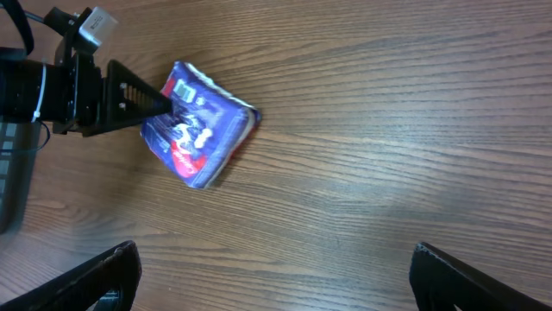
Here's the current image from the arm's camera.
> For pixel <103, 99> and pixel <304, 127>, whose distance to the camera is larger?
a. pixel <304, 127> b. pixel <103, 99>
a
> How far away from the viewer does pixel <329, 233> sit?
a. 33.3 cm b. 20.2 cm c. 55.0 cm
a
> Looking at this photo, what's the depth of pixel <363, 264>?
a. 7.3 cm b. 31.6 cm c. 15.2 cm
b
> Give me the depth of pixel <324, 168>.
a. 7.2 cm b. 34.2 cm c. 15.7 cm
b
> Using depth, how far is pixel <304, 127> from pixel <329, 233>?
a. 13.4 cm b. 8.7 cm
a
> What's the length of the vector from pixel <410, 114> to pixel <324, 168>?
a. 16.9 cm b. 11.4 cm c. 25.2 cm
b
